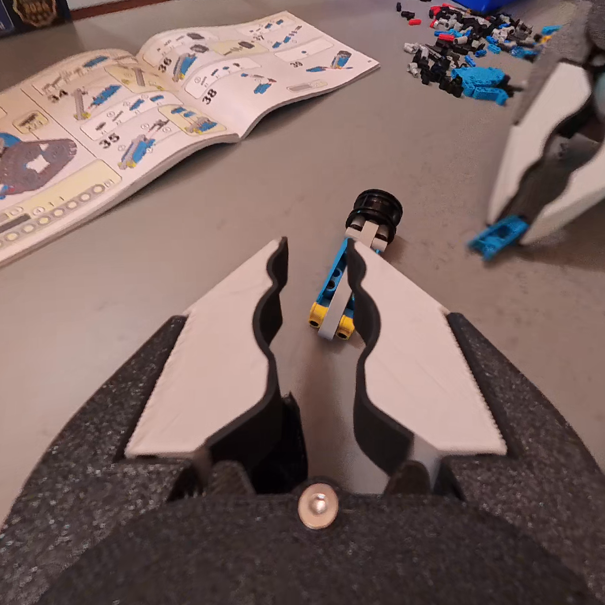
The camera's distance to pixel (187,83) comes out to 0.270m.
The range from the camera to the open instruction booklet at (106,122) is 0.232m.
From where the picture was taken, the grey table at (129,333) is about 0.181m away.
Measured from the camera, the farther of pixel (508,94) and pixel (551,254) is pixel (508,94).
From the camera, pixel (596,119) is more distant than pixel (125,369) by 0.132m.
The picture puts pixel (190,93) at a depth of 0.268m.
